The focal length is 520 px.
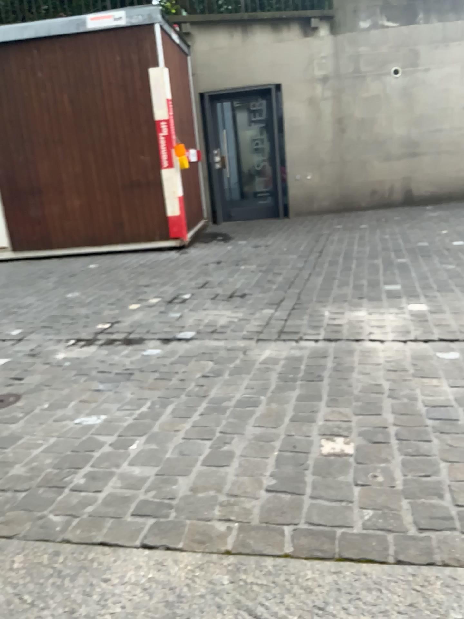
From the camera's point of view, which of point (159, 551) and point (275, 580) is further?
point (159, 551)

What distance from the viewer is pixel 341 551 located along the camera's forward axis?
3.72 feet

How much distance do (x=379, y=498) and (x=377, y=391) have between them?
72 cm

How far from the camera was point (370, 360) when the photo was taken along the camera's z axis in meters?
2.35

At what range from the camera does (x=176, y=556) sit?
1.16 metres

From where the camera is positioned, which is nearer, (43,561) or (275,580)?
(275,580)

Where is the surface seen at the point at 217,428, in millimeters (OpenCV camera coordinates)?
(-46, 428, 1777)

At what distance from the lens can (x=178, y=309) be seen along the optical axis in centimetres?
358

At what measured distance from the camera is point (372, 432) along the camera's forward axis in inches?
64.8

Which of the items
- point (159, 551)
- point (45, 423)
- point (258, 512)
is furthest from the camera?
point (45, 423)

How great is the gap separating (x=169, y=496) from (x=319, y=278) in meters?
2.90

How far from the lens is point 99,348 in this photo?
285cm

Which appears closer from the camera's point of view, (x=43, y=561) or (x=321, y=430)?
(x=43, y=561)

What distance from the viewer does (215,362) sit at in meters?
2.48

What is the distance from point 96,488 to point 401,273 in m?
3.14

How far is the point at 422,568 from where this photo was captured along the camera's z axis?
3.48 feet

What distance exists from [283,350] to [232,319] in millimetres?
728

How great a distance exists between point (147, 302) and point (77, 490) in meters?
2.46

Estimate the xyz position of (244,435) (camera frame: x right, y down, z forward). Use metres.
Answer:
(0.04, 0.44, 1.71)

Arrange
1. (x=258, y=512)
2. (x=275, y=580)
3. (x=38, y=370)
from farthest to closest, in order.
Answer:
(x=38, y=370) → (x=258, y=512) → (x=275, y=580)

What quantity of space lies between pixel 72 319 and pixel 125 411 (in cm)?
173

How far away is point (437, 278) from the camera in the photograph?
3.78 m

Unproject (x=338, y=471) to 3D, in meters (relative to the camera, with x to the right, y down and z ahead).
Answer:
(0.30, 0.47, 1.43)
